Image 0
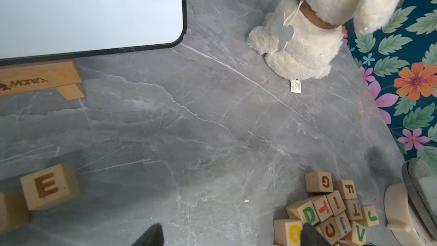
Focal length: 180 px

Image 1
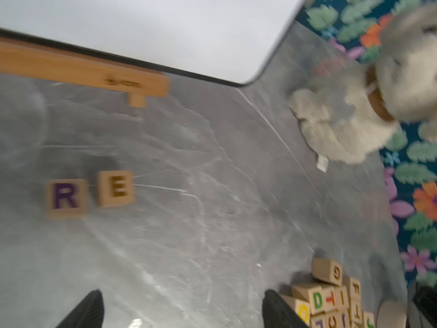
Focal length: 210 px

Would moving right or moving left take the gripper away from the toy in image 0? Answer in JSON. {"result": "left"}
